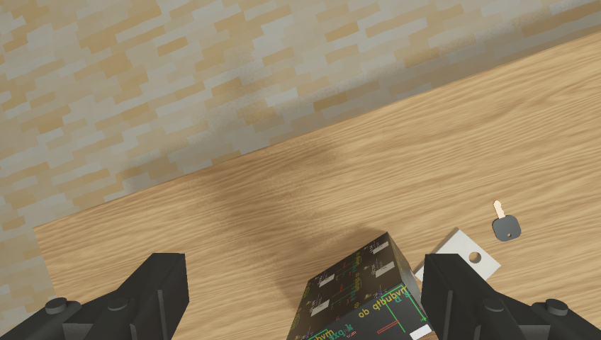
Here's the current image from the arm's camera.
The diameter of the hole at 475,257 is 1.4 centimeters.
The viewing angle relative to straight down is 10°.
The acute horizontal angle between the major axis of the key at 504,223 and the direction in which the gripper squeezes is 68°.
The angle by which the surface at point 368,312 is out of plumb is 90°.
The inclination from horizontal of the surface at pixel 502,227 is 0°.
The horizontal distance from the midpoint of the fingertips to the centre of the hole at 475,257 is 17.2 centimeters.
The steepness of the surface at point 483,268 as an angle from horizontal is 0°.
